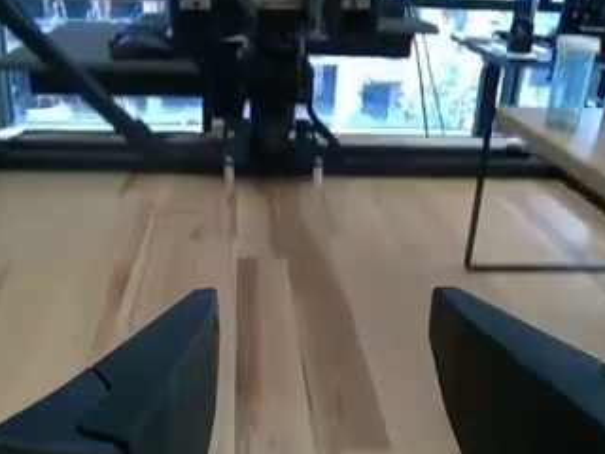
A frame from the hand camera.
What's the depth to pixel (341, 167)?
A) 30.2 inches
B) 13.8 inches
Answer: A)
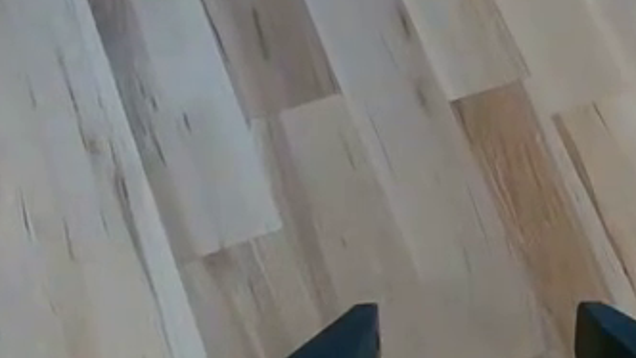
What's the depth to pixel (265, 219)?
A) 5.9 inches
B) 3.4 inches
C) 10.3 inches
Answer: C)
